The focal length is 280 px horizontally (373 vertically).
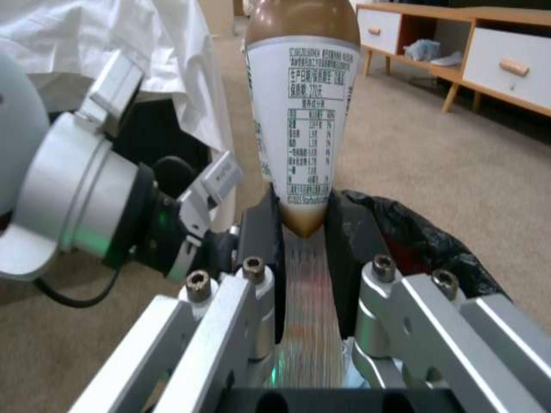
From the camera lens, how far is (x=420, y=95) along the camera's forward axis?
179.3cm

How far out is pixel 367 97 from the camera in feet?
5.84

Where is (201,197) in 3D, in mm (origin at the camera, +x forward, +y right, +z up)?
(249, -67, 7)

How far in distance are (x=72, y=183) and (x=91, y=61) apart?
461 mm

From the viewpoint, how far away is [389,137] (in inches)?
53.16

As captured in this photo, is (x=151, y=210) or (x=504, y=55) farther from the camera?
(x=504, y=55)

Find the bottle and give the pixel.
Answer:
(301,115)

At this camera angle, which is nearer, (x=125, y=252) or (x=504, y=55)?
(x=125, y=252)

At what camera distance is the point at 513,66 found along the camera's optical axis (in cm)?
120.8

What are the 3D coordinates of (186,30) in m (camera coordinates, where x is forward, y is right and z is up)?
(0.594, -0.191, 0.286)

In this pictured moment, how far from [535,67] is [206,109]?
1.35 metres

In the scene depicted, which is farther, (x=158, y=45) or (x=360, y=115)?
(x=360, y=115)

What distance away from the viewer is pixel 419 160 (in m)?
1.18

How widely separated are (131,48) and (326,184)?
58.0 centimetres

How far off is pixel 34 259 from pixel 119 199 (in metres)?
0.06

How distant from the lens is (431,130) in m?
1.40

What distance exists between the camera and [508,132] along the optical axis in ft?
4.49

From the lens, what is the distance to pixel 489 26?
1321 mm
